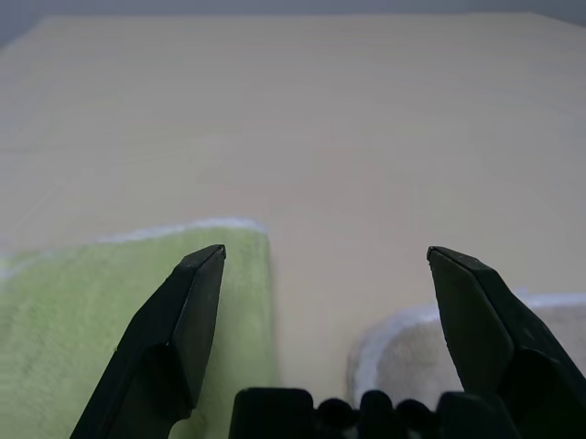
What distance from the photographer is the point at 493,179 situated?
32.7 centimetres

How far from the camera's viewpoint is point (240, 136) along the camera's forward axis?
0.36 meters

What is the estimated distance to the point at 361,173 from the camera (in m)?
0.32

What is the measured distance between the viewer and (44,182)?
29.1 cm

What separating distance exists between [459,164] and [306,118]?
0.17m

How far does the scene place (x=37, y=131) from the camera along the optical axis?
1.166ft

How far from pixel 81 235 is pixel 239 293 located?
0.15 meters

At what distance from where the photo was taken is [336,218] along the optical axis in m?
0.27

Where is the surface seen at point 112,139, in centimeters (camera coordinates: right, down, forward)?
(-17.6, -8.1, 34.8)

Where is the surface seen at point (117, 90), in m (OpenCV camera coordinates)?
(-0.217, -0.163, 0.441)

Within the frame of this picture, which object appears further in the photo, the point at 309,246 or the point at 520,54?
the point at 520,54

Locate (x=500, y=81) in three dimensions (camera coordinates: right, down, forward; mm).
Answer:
(301, -205, 521)

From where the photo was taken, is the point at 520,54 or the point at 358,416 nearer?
the point at 358,416

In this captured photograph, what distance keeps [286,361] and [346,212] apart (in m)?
0.13

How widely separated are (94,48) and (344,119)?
433mm

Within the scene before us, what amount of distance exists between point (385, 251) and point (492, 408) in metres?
0.19

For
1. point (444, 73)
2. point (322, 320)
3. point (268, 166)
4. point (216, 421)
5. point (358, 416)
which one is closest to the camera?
point (358, 416)

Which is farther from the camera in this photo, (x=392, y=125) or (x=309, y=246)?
(x=392, y=125)

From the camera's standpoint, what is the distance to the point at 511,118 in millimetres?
433

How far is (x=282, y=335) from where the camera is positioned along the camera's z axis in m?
0.20

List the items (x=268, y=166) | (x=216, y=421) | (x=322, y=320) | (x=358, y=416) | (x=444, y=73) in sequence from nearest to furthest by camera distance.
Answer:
(x=358, y=416) → (x=216, y=421) → (x=322, y=320) → (x=268, y=166) → (x=444, y=73)

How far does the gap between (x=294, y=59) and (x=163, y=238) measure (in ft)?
1.51

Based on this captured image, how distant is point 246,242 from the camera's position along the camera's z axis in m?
0.18
